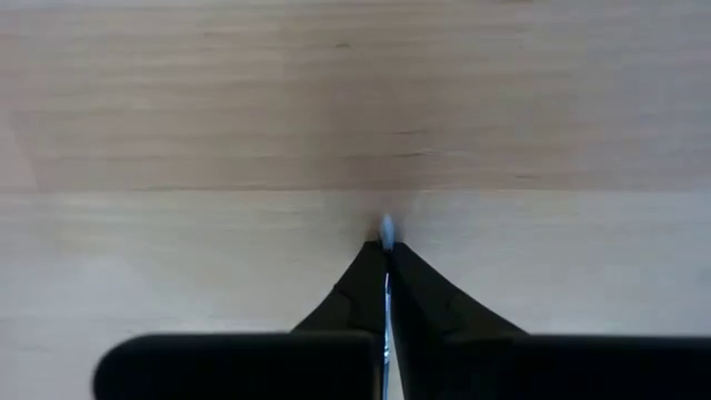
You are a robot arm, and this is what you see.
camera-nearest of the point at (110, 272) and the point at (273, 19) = the point at (273, 19)
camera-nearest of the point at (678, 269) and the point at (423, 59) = the point at (423, 59)
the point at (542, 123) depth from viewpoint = 0.08m
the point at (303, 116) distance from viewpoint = 0.08m
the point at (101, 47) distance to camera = 0.08m
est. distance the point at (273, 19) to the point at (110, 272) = 0.08m
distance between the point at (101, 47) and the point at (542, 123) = 0.10m
